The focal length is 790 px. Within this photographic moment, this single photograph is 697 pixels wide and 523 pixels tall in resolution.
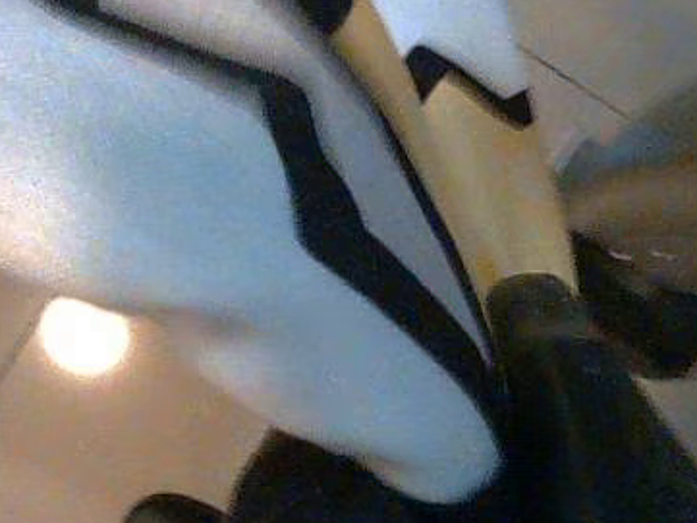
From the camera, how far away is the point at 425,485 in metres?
0.061

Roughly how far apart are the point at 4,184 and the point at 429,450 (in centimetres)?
3.6

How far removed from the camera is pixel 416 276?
0.060m

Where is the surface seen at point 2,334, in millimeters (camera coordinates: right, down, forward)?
(-258, 55, 599)

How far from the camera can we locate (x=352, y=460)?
6.2cm

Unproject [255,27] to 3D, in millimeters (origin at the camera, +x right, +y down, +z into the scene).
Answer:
(-7, -18, 60)

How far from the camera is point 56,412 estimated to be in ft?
1.966

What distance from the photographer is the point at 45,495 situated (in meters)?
0.595

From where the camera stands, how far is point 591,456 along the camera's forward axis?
60 millimetres

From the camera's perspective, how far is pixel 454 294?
0.208ft

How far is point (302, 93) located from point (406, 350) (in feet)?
0.069

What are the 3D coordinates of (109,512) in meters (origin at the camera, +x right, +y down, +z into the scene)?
(-0.178, 0.187, 0.596)

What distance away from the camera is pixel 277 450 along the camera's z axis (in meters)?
0.067

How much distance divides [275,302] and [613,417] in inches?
1.17

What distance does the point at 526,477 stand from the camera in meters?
0.064

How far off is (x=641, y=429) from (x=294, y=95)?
39 millimetres

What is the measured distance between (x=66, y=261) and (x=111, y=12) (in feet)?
0.058
